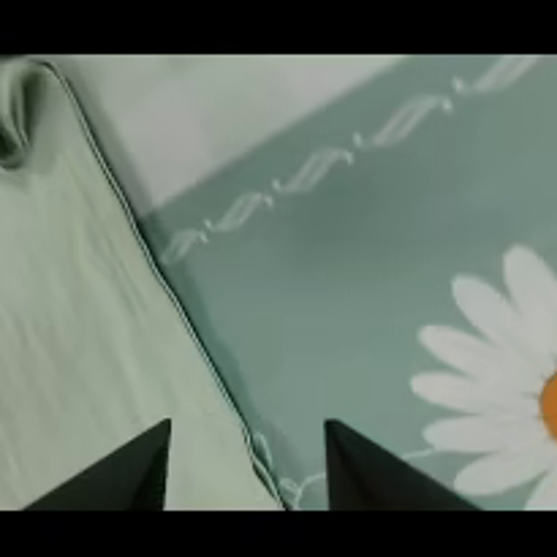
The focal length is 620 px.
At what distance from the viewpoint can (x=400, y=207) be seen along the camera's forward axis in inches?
8.93

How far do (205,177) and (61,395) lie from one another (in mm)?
168

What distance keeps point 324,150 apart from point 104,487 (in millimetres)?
147

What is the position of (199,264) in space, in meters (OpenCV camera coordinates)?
(-0.035, -0.006, 0.277)

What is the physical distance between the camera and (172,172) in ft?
0.885

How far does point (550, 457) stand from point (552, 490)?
0.013 metres

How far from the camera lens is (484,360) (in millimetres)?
227

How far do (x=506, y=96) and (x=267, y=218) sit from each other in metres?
0.097

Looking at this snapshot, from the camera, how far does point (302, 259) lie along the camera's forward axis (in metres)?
0.252

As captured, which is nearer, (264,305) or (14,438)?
(264,305)

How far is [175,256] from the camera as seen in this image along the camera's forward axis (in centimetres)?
28.2

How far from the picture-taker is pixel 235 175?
25.5 cm

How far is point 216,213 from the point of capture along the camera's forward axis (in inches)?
10.42

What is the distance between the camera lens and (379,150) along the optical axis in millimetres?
224

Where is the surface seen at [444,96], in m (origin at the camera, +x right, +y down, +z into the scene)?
(0.053, -0.059, 0.210)

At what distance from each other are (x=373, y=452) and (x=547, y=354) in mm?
86

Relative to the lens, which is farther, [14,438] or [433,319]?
[14,438]

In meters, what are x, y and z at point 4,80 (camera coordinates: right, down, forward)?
(-0.127, -0.092, 0.289)

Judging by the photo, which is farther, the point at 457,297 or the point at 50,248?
the point at 50,248

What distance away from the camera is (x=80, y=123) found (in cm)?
28.1

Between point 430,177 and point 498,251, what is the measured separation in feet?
0.110
